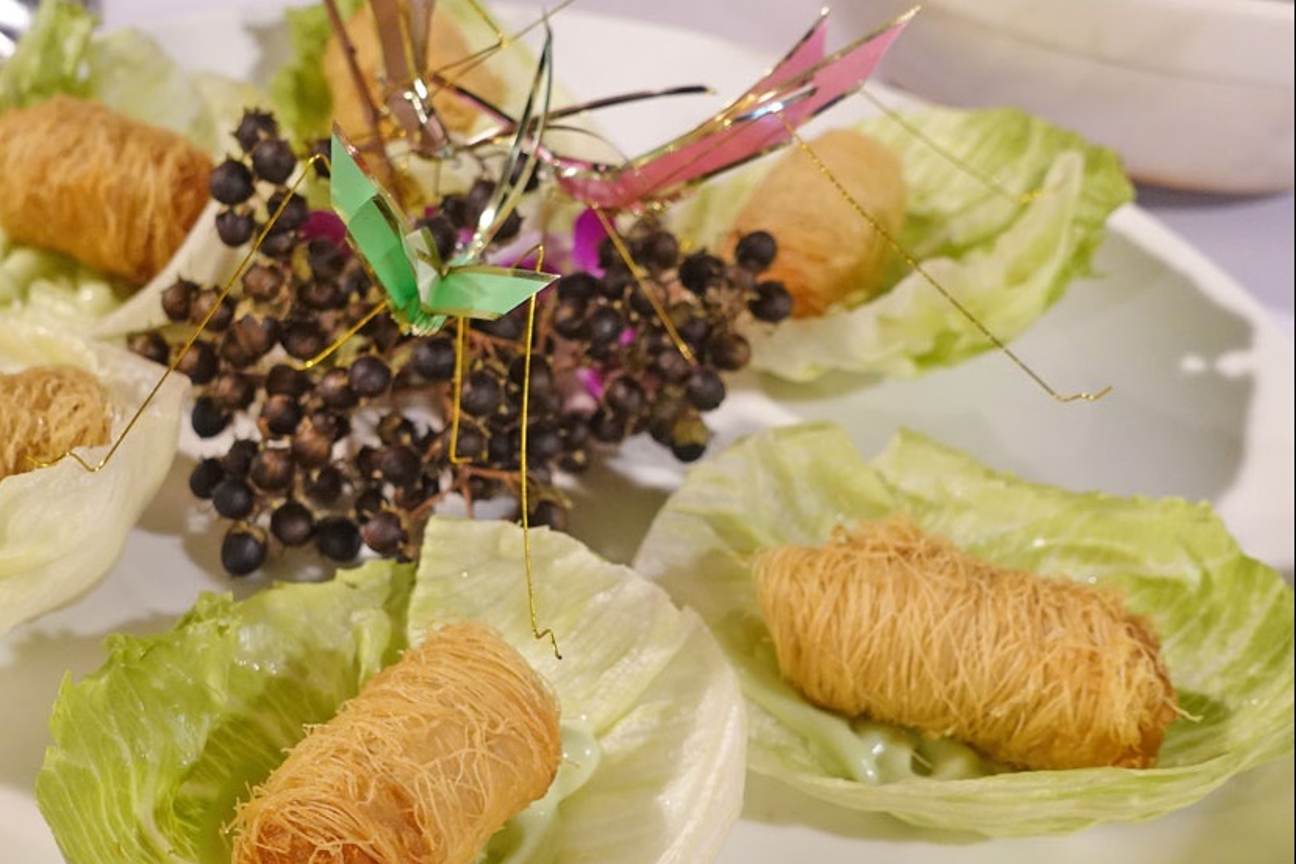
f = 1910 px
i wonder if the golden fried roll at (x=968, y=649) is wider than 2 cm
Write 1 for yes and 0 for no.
1

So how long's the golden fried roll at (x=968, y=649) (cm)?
7.9 cm

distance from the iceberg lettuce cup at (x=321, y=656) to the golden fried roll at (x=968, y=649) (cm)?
11.5 cm

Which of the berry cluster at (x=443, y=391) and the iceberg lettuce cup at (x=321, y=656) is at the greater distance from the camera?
the berry cluster

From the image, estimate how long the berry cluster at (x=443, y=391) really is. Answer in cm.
13.0 cm

